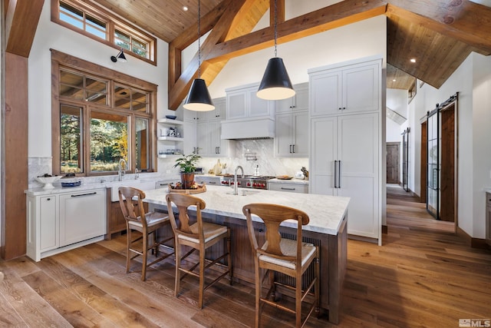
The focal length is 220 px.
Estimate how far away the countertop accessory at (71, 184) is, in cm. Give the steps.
Edge pixels: (60, 184), (81, 182)
Physical size ≈ 31.5 cm
Size in pixels = √((81 - 60)² + (184 - 182)²) = 21 px
Depth = focal length · physical size / size in pixels = 220 · 31.5 / 21 = 330.0 cm
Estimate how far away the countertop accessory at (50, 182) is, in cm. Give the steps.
Edge pixels: (35, 178), (60, 178)
Physical size ≈ 36.2 cm
Size in pixels = 60 - 35 = 25 px
Depth = focal length · physical size / size in pixels = 220 · 36.2 / 25 = 318.6 cm
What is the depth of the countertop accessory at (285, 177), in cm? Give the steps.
Edge pixels: (275, 177), (292, 177)
Physical size ≈ 34.4 cm
Size in pixels = 292 - 275 = 17 px
Depth = focal length · physical size / size in pixels = 220 · 34.4 / 17 = 445.2 cm
